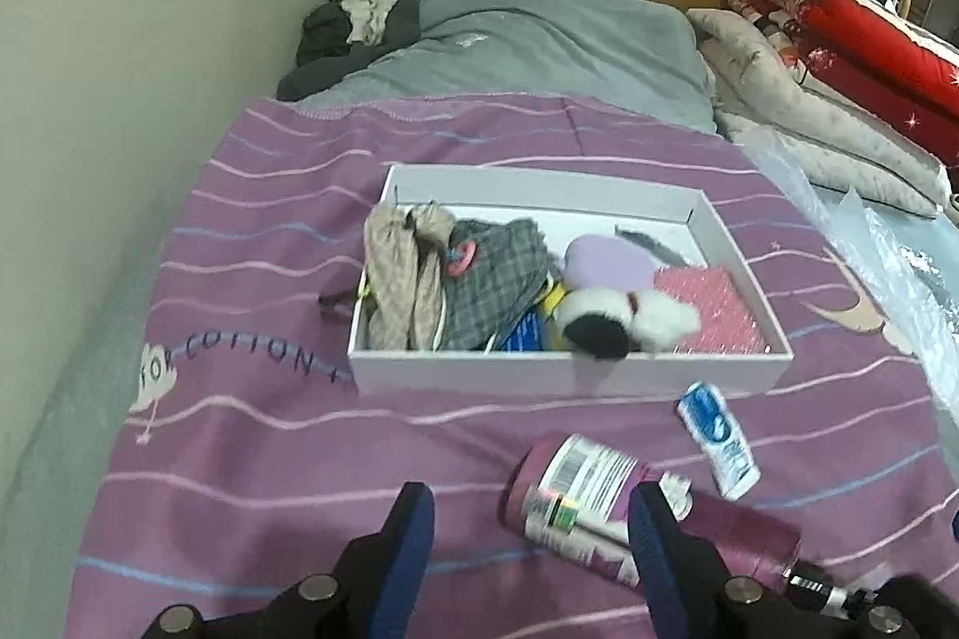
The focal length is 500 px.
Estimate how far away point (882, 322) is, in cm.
35.9
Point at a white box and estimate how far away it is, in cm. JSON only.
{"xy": [566, 204], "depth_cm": 39.8}
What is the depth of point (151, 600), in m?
0.145
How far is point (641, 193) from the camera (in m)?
0.395
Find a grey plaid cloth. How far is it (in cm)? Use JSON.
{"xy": [504, 276], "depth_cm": 26.6}
